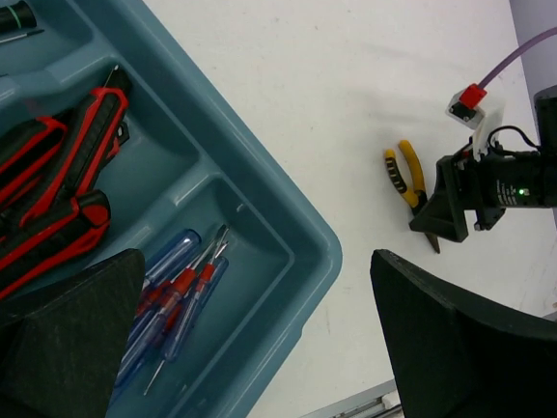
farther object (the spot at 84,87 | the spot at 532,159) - The spot at 532,159
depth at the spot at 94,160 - 11 inches
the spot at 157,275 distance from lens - 12 inches
